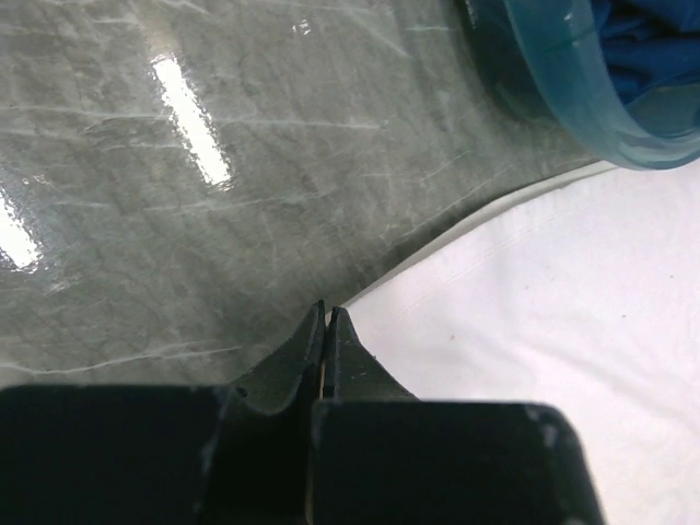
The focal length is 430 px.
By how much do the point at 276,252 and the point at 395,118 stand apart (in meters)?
0.093

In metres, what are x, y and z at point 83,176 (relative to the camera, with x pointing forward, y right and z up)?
(0.168, -0.105, 0.035)

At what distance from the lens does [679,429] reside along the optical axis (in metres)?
0.428

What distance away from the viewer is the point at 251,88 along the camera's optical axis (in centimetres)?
18.8

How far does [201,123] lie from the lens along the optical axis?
0.182 metres

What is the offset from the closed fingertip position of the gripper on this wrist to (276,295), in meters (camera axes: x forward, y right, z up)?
(0.063, -0.030, 0.003)

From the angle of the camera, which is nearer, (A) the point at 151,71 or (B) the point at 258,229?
(A) the point at 151,71

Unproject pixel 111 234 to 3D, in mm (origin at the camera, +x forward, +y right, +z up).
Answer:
(176, -98, 13)

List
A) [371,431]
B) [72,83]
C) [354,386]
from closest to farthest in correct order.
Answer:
[371,431] → [354,386] → [72,83]

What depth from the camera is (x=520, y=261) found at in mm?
279

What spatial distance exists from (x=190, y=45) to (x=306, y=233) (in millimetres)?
95

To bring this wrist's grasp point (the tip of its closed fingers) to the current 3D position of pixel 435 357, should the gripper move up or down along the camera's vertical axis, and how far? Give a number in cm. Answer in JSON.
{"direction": "down", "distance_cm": 3.8}

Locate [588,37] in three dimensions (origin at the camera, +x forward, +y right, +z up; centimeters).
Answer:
(15.6, 8.9, 8.4)

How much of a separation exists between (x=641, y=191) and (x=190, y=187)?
32.4 cm

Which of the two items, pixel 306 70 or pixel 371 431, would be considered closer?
pixel 371 431

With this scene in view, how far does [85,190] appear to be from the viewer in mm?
169

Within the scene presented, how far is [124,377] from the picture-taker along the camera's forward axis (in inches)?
7.45

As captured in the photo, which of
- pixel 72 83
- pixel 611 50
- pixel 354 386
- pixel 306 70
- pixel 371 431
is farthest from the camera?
pixel 611 50

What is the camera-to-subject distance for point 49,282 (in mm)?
170

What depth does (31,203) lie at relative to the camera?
0.533 feet

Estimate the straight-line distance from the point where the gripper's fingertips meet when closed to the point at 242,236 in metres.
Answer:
0.073

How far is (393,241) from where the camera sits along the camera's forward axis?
23.6 cm

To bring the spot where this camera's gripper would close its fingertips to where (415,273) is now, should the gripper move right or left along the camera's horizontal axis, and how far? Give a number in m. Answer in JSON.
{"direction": "right", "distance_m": 0.044}

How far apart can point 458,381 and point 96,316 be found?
208 millimetres

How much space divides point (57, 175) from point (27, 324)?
0.199 feet

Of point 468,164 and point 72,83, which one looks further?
point 468,164

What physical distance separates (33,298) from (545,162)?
0.286m
